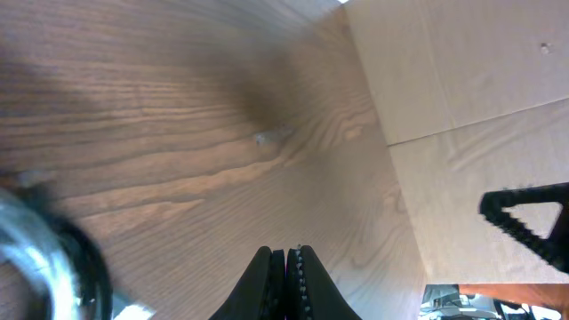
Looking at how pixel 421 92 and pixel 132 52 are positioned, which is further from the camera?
pixel 421 92

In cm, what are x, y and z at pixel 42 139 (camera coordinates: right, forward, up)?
(-15.1, 17.7, 1.3)

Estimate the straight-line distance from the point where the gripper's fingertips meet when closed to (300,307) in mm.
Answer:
28

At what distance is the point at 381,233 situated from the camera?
1.998 feet

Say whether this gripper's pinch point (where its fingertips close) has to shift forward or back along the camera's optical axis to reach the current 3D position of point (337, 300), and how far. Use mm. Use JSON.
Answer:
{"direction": "back", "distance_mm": 33}

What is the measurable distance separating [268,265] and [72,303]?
149mm

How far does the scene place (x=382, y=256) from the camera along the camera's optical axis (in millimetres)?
582

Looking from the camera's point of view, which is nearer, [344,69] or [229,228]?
[229,228]

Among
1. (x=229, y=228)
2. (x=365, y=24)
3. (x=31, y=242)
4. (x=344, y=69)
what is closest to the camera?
(x=31, y=242)

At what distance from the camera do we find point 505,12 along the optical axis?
0.609 m

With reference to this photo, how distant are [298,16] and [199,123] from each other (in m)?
0.352

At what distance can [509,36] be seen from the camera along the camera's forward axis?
0.615 metres

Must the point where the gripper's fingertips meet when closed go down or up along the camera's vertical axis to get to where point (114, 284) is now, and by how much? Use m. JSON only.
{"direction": "down", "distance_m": 0.049}

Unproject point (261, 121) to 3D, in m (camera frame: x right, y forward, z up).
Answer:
(-0.031, 0.362, 0.049)

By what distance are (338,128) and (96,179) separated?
1.403 feet

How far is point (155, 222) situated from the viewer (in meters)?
0.222

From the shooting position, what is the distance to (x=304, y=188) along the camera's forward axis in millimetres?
406

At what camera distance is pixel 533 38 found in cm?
59.6

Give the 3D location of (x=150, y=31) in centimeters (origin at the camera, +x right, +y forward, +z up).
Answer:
(-12.3, 25.9, 11.7)

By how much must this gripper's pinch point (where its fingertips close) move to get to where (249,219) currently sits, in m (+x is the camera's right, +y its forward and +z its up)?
(-0.038, 0.209, -0.028)

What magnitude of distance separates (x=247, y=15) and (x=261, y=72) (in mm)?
82

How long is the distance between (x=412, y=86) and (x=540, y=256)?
0.606 m

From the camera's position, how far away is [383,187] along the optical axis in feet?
2.253

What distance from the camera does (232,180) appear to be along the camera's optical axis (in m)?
0.299

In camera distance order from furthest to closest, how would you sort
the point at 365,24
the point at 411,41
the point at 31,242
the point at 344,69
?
the point at 365,24
the point at 411,41
the point at 344,69
the point at 31,242

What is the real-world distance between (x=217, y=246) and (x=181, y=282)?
45 mm

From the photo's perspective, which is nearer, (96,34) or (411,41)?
(96,34)
